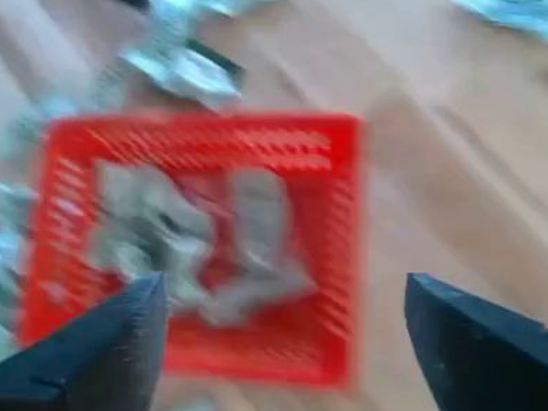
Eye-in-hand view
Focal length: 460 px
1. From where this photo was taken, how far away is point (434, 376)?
~0.095m
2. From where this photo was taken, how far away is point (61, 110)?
~0.293m
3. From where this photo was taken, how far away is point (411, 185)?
~0.252m
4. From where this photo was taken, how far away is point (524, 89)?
~0.252m
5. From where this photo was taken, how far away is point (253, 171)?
~0.251m
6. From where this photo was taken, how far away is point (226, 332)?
~0.244m
